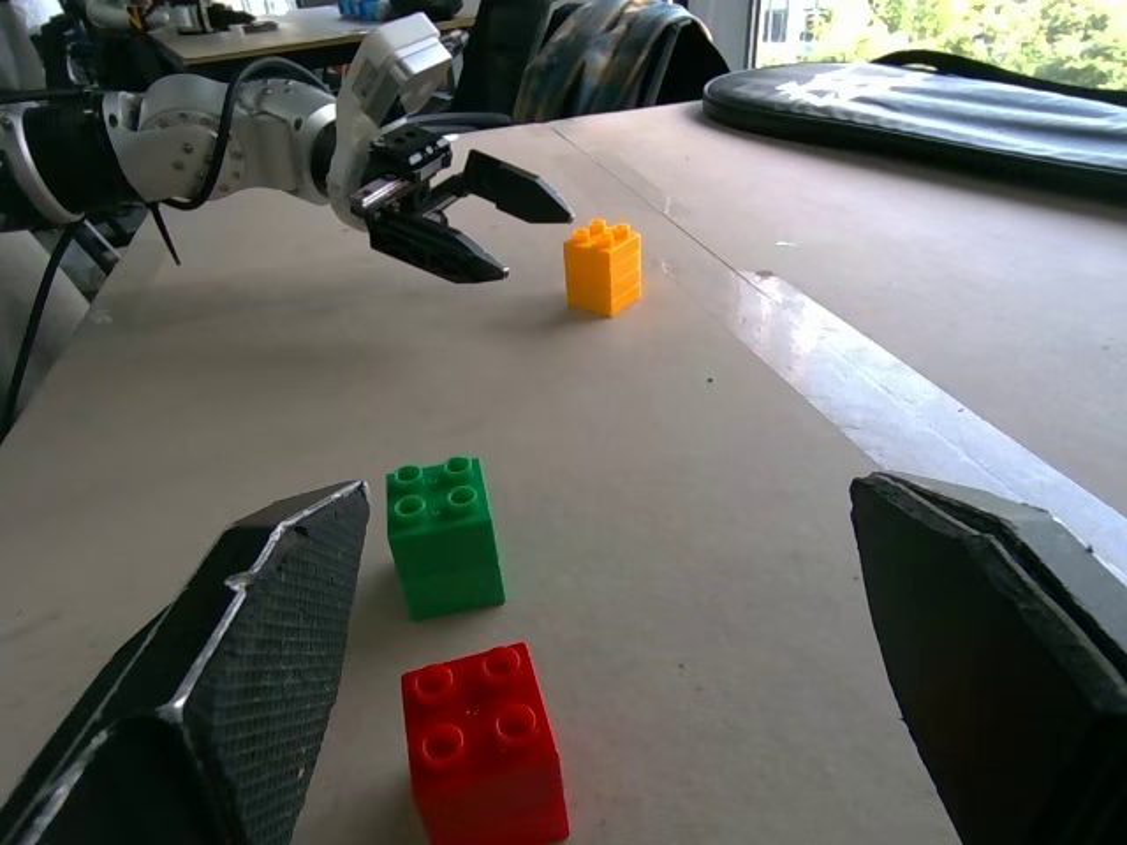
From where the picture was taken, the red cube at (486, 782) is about 0.142m away.
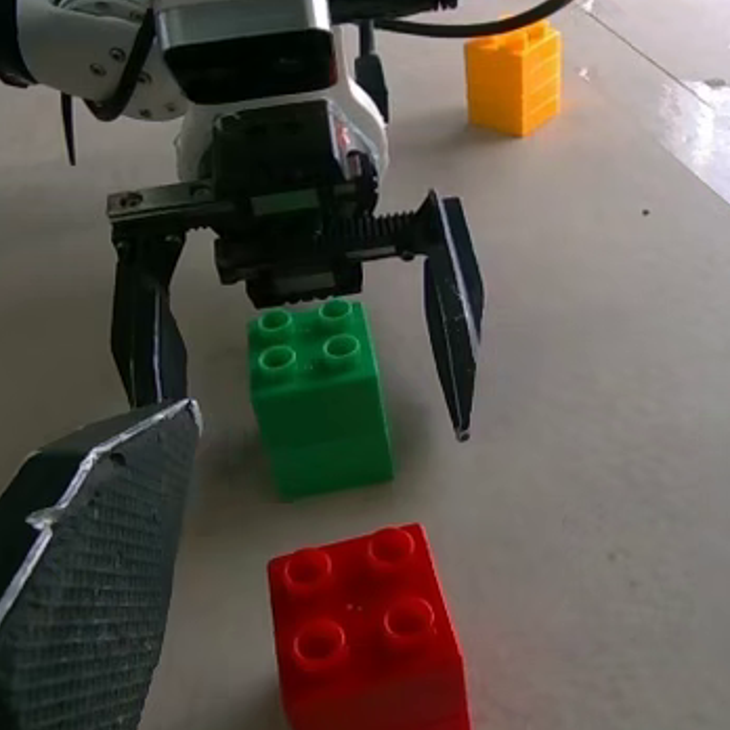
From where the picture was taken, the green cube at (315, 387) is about 0.199m away.
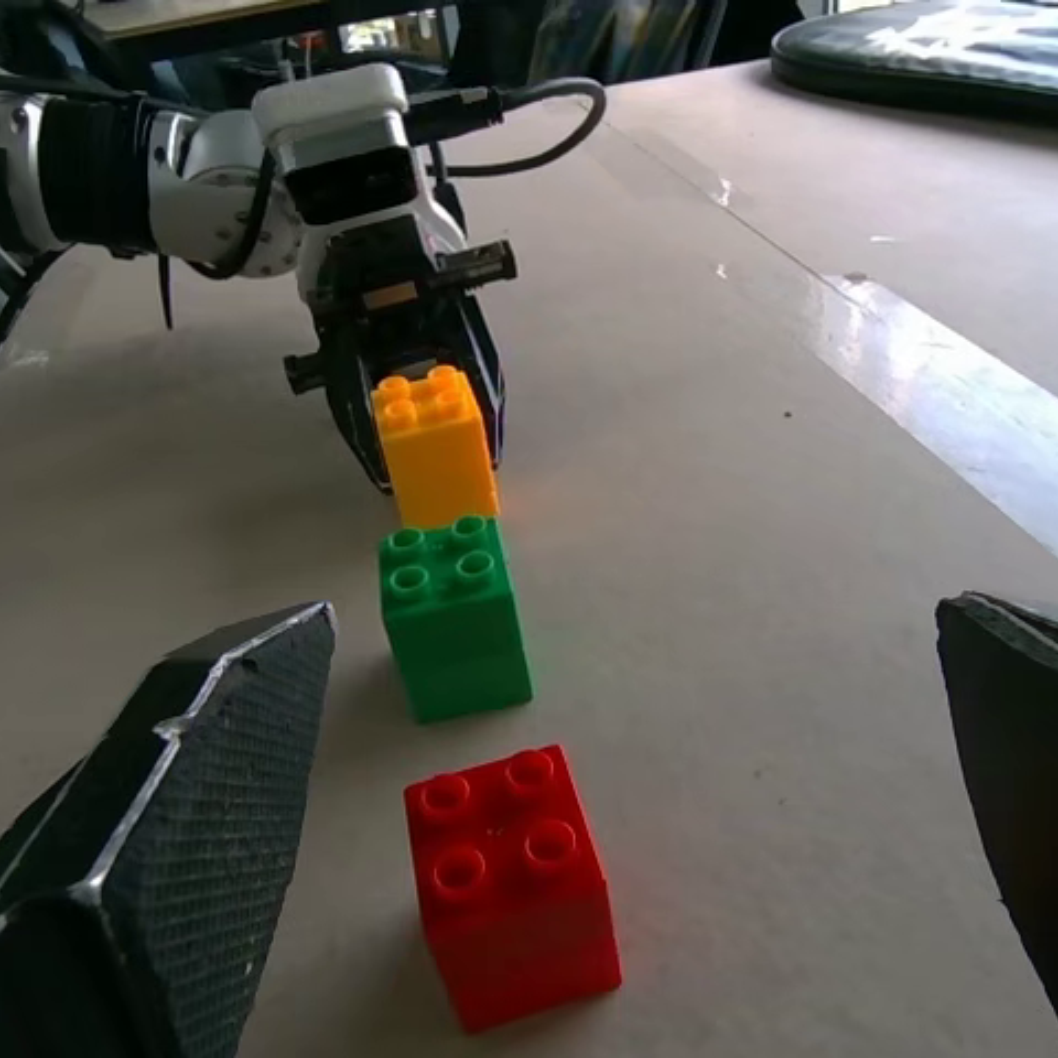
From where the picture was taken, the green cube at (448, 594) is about 0.203m away.
